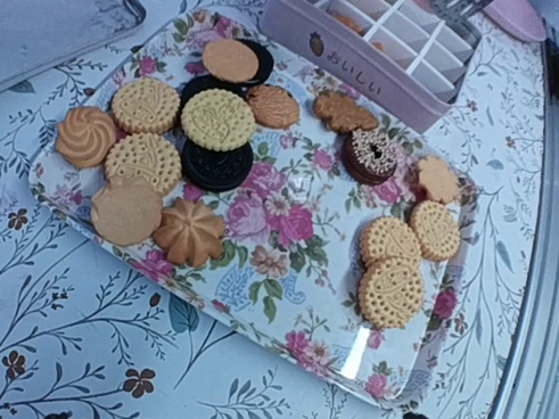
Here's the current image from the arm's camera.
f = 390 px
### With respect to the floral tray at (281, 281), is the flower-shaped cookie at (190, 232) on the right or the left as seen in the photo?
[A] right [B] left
B

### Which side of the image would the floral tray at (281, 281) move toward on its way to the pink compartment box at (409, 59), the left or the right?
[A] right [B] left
A

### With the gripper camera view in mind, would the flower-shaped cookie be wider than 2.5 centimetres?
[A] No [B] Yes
B

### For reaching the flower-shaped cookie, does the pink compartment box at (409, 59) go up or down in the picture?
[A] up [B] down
B

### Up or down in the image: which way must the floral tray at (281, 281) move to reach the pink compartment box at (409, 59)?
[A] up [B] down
A

